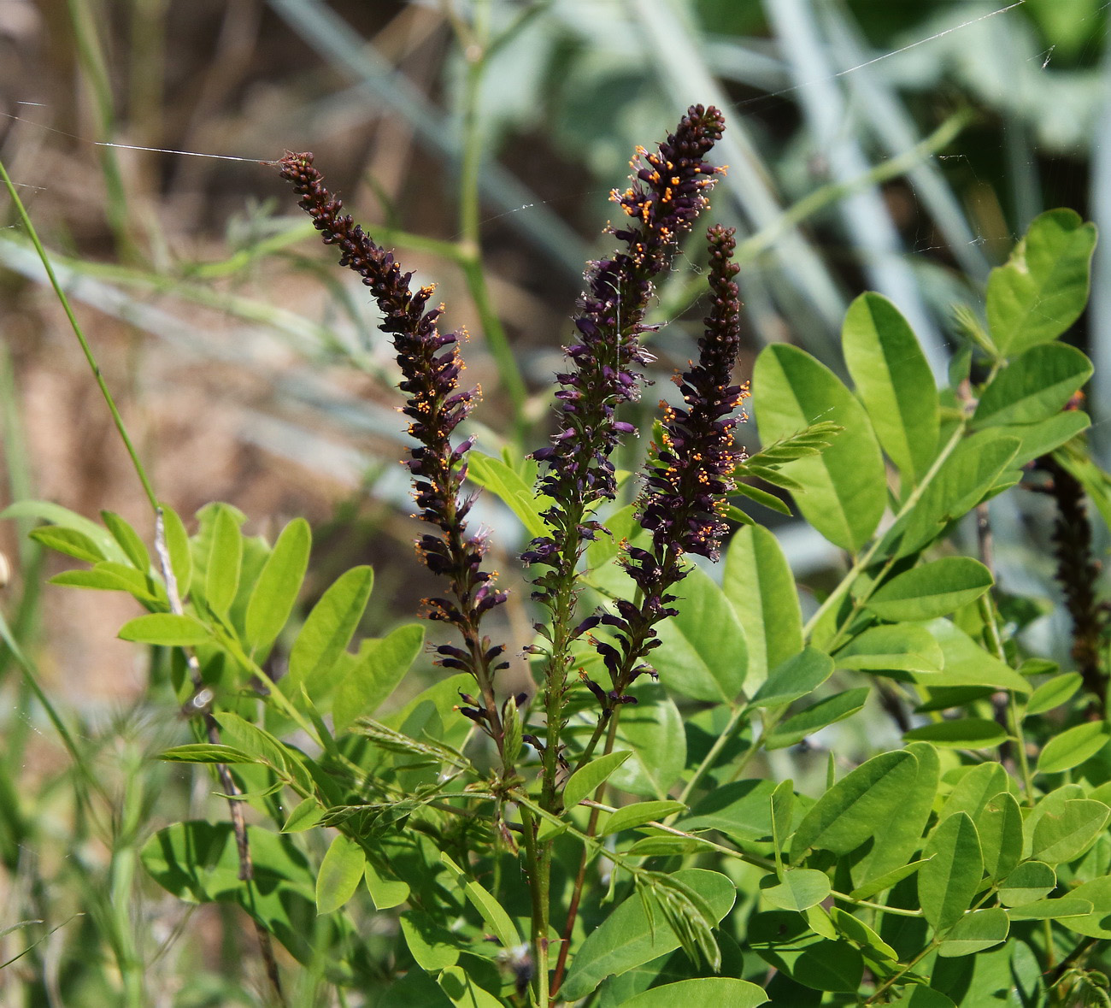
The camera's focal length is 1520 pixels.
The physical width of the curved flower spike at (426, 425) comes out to 1.1 cm.
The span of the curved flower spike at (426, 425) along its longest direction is 10.4 cm.
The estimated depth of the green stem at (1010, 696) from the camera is 31.9 cm.
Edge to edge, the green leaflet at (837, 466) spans 2.1 cm.
